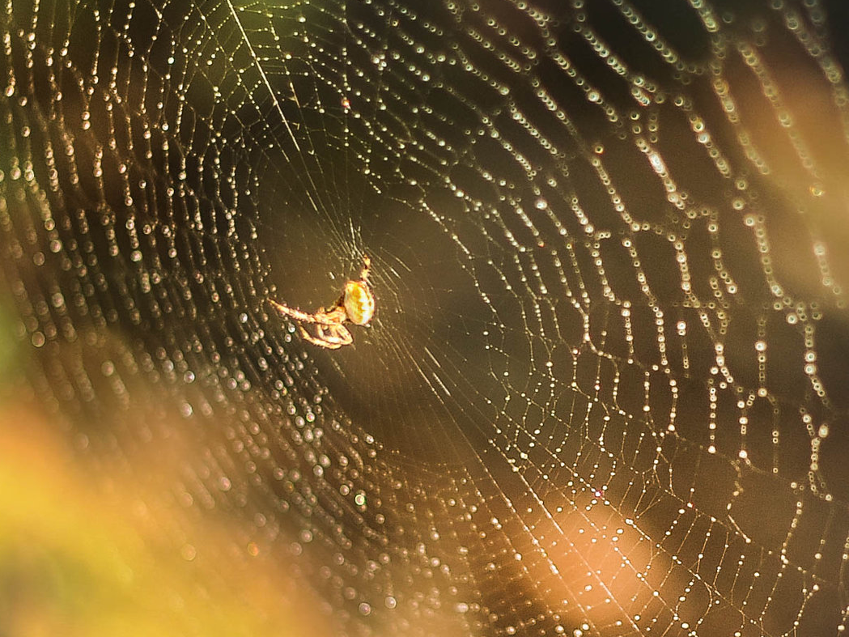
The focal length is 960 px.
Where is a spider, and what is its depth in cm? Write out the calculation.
Position in the image: (337, 313)
Opposite edges: (300, 334), (372, 291)
Span in pixels = sqrt((372 - 300)**2 + (334 - 291)**2) = 84 px
Actual span ~ 1.1 cm
Distance from the camera = focal length * actual span / span in pixels = 960 * 1.1 / 84 = 12.6 cm
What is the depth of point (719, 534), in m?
0.112
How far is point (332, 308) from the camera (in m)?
0.127
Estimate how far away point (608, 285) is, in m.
0.105
